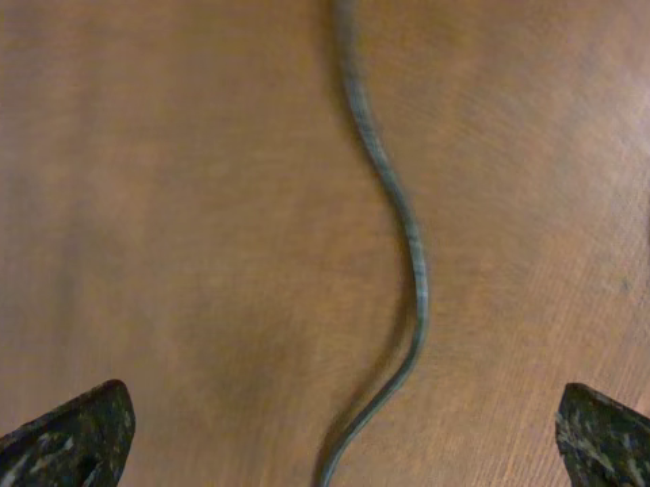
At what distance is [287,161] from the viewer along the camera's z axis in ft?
0.68

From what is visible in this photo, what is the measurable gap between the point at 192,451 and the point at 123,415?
16.5cm

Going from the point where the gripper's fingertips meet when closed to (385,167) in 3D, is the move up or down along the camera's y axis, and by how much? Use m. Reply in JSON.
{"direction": "up", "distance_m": 0.069}

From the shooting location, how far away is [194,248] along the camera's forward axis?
0.23 metres

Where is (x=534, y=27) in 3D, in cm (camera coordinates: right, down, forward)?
(8.6, -8.8, 17.4)

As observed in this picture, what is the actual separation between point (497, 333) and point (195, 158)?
16.4cm

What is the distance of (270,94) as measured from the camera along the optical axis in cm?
20.5

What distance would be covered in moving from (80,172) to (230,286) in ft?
0.33

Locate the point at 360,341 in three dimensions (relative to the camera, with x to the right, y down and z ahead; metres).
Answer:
(0.017, 0.046, 0.208)

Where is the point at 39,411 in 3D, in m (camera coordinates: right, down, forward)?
(-0.165, 0.098, 0.262)

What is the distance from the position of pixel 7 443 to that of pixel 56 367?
0.22 metres

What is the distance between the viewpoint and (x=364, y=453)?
0.21 metres

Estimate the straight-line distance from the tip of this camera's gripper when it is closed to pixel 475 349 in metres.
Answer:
0.12

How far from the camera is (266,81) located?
20.5 centimetres

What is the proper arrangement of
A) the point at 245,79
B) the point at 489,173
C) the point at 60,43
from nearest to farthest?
the point at 489,173 < the point at 245,79 < the point at 60,43

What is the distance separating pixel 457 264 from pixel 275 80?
118 mm

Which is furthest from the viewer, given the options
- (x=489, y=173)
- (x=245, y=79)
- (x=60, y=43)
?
(x=60, y=43)

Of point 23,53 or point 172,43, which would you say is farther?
point 23,53

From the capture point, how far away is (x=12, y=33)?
23.7 cm

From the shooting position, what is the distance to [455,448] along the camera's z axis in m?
0.20

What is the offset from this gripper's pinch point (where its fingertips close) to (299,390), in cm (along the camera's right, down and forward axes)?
(-1.7, 3.8, 12.4)

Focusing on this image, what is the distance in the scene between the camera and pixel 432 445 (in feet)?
0.67

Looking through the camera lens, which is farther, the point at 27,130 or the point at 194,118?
the point at 27,130

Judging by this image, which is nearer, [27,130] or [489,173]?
[489,173]

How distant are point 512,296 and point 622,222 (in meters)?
0.05

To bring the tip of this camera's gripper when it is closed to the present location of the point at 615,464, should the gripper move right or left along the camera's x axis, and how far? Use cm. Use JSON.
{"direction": "right", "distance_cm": 4.6}

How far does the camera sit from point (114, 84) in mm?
225
